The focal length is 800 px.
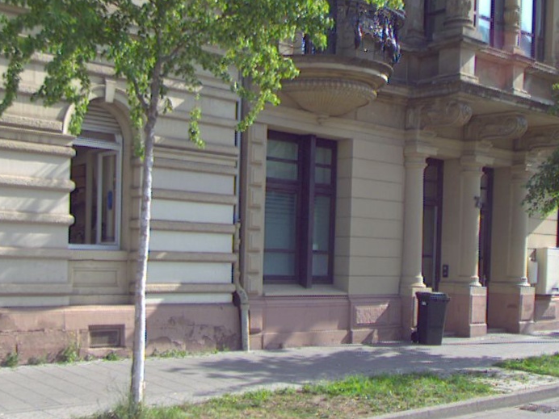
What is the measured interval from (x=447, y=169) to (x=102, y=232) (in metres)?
7.96

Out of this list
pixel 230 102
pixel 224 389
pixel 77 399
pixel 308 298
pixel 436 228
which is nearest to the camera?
pixel 77 399

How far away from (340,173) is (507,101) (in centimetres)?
361

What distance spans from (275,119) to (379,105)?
8.55 ft

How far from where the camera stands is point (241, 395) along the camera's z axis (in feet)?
29.0

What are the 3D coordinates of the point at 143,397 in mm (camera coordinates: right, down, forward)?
(-1392, 1855, 8009)

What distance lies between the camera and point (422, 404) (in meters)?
8.84

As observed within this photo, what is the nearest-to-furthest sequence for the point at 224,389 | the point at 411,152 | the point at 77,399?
the point at 77,399
the point at 224,389
the point at 411,152

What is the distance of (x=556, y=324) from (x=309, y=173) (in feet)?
26.4

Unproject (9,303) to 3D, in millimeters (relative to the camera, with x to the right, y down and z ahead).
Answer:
(-3465, 1151, 9986)

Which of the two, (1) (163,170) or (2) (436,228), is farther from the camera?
(2) (436,228)

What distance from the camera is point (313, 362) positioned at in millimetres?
11419

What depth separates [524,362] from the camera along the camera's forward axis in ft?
40.4

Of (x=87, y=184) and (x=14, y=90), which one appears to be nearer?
(x=14, y=90)

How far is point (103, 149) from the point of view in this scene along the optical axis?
12002 millimetres

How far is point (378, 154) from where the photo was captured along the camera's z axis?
1476 centimetres

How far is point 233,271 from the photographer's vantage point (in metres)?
12.6

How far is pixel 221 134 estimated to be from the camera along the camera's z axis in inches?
492

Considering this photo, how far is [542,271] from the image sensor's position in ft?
60.7

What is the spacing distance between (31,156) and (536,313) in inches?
482

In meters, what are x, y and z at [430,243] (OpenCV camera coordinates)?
(3.14, 0.71, 17.06)

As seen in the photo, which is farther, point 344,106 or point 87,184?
point 344,106

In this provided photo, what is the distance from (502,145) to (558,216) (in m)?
2.81
